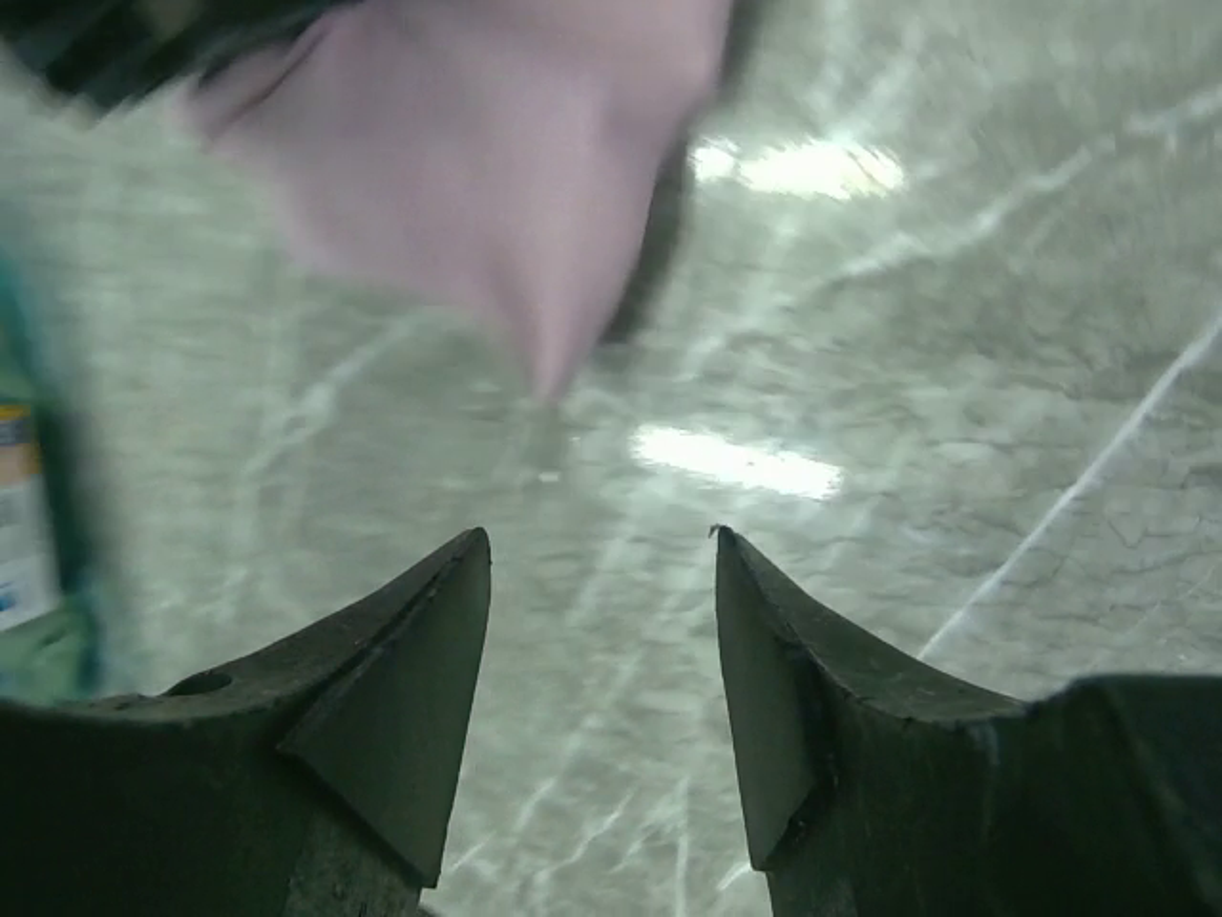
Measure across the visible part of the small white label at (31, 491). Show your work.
Actual size ≈ 11.7 cm
Endpoints: (31, 417), (31, 619)
Size in the image = 619 − 417 = 202 px
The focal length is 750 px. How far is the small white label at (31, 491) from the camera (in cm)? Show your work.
Depth = focal length × actual size / size in the image = 750 × 11.7 / 202 = 43.4 cm
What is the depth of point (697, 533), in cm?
25.8
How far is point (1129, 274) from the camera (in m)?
0.184
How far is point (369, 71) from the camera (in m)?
0.240
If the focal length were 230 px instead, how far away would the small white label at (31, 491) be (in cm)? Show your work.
Depth = focal length × actual size / size in the image = 230 × 11.7 / 202 = 13.3 cm
